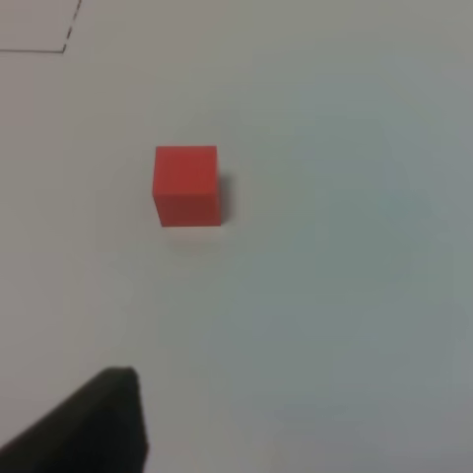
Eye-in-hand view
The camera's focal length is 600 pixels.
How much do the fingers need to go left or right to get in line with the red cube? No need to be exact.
About 8 centimeters left, I think.

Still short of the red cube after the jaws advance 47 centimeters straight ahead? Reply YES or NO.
NO

